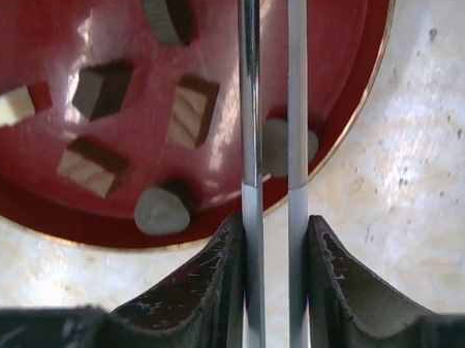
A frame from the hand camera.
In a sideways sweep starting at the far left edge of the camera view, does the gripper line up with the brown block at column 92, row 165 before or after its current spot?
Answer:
before
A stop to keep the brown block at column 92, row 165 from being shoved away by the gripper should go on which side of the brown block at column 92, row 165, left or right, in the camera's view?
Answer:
left
